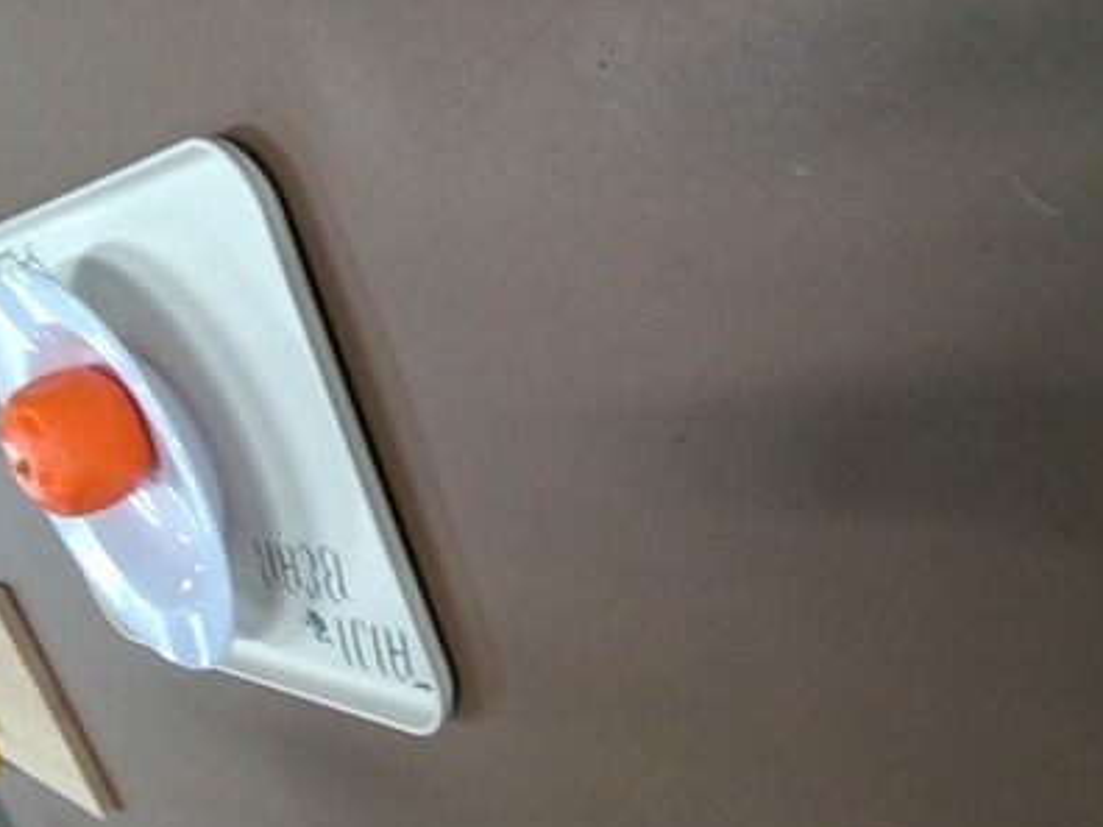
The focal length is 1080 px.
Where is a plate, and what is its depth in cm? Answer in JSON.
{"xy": [154, 563], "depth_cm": 59.9}
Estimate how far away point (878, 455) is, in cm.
27.3
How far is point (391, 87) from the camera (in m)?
0.337
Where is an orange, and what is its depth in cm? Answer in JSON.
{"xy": [73, 430], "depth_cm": 51.7}
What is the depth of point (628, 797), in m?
0.415
